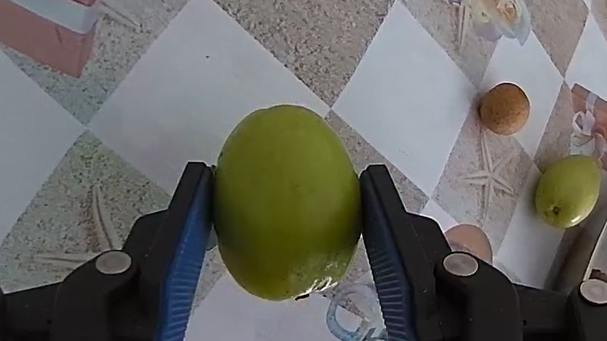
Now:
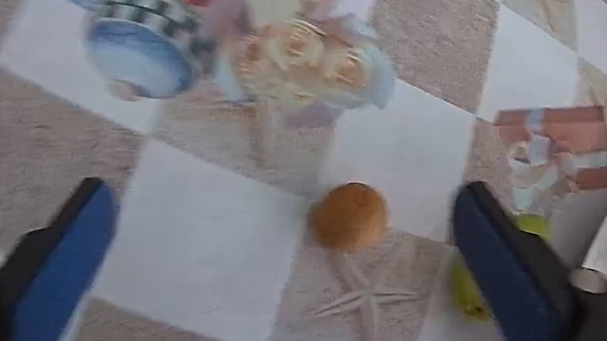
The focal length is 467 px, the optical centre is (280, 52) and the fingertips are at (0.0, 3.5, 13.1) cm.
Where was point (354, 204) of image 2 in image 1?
[512, 99]
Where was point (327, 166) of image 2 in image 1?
[488, 71]
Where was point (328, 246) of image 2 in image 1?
[482, 128]
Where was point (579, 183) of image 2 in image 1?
[603, 162]
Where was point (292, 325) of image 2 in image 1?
[450, 182]
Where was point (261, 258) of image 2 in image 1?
[444, 120]
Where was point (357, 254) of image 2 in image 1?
[492, 144]
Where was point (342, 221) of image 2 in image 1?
[502, 109]
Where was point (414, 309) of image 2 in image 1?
[510, 203]
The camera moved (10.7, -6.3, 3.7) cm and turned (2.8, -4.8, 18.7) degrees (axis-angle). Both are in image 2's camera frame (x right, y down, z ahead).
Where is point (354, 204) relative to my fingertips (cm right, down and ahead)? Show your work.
Match in image 1: (512, 99)
Lens distortion: too large to triangulate
Depth ≈ 15.4 cm
Right of the camera ≈ 2.6 cm
Down from the camera ≈ 5.2 cm
From the fingertips = (right, down, depth) - fingertips = (2.6, 5.2, 15.4) - (0.0, 3.5, 13.1) = (2.6, 1.7, 2.3) cm
If I closed now, would that point be between the fingertips? no
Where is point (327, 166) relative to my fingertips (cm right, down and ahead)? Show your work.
Match in image 1: (488, 71)
Lens distortion: too large to triangulate
Depth ≈ 17.8 cm
Right of the camera = (x - centre x) × depth / focal length = (327 - 280) × 17.8 / 467 = 1.8 cm
Down from the camera = (y - centre y) × depth / focal length = (166 - 52) × 17.8 / 467 = 4.3 cm
From the fingertips = (right, down, depth) - fingertips = (1.8, 4.3, 17.8) - (0.0, 3.5, 13.1) = (1.8, 0.8, 4.7) cm
If I closed now, would that point be between the fingertips? no
